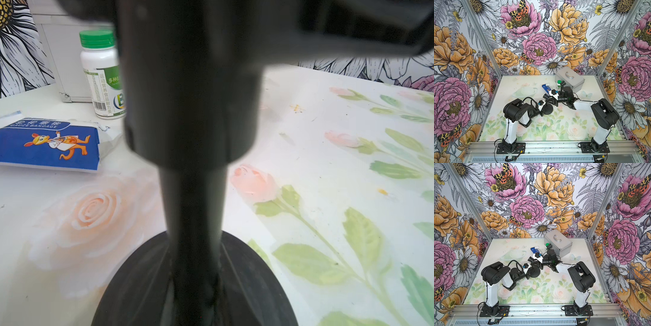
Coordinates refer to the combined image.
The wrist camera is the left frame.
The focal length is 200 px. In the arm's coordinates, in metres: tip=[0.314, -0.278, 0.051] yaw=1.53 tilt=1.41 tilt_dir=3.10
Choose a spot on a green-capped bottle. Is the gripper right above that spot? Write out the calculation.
Green-capped bottle: pixel (99, 72)
Going straight down, the gripper lands at: (194, 302)
Gap right in the image ≈ -0.129 m
Gap up in the image ≈ 0.215 m
Image right, in the arm's axes = (cos(yaw), sin(yaw)) = (cos(1.53), sin(1.53)) = (0.041, 0.999)
Image up, in the arm's axes = (-sin(yaw), cos(yaw)) = (-0.999, 0.041)
Move = gap right · image right + gap up · image up = -0.129 · (0.041, 0.999) + 0.215 · (-0.999, 0.041) = (-0.220, -0.120) m
Target = tip + move = (0.314, -0.278) + (-0.220, -0.120) = (0.094, -0.398) m
Length of the move = √((-0.220)² + (-0.120)²) = 0.251 m
Lined up (within 0.02 m)? 0.251 ≥ 0.02, so no
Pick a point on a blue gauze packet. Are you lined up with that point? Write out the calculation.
Blue gauze packet: pixel (20, 145)
Going straight down, the gripper lands at: (194, 302)
Gap right in the image ≈ -0.172 m
Gap up in the image ≈ 0.107 m
Image right, in the arm's axes = (cos(yaw), sin(yaw)) = (cos(1.53), sin(1.53)) = (0.041, 0.999)
Image up, in the arm's axes = (-sin(yaw), cos(yaw)) = (-0.999, 0.041)
Move = gap right · image right + gap up · image up = -0.172 · (0.041, 0.999) + 0.107 · (-0.999, 0.041) = (-0.114, -0.167) m
Target = tip + move = (0.314, -0.278) + (-0.114, -0.167) = (0.200, -0.445) m
Length of the move = √((-0.114)² + (-0.167)²) = 0.202 m
Lined up (within 0.02 m)? 0.202 ≥ 0.02, so no
